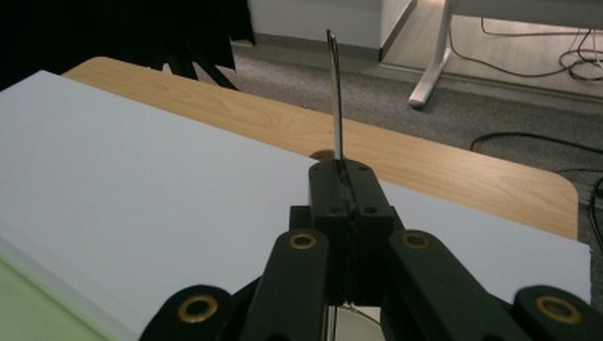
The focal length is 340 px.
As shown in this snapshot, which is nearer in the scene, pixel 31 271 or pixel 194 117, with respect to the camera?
pixel 31 271

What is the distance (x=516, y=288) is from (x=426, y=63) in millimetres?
1514

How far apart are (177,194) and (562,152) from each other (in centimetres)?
135.1

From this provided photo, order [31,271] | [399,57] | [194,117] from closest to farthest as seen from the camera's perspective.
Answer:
[31,271] → [194,117] → [399,57]

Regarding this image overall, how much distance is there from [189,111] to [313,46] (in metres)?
1.414

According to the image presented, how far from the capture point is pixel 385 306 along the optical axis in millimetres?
77

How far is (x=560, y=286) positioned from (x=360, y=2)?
1507 millimetres

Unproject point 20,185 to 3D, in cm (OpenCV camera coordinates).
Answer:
(-32.4, 1.7, 39.2)

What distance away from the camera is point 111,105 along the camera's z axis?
48.7 centimetres

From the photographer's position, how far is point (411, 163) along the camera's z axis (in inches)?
14.78

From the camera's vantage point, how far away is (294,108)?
1.542ft

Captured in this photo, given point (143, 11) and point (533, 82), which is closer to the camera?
point (143, 11)

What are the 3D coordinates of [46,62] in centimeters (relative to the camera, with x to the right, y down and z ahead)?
(-76.6, -32.7, 101.7)

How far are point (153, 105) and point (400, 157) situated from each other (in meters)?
0.375

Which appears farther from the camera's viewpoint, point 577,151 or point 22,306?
point 577,151

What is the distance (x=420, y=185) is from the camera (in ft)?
1.156

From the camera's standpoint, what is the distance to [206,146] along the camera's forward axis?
402 mm

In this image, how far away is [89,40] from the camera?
1120mm

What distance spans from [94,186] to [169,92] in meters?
0.211

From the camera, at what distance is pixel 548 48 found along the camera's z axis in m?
1.577

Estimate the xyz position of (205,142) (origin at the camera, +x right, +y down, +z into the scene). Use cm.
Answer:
(-11.6, -3.5, 40.8)

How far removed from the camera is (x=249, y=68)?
1.775m

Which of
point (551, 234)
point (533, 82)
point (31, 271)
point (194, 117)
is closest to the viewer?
point (551, 234)
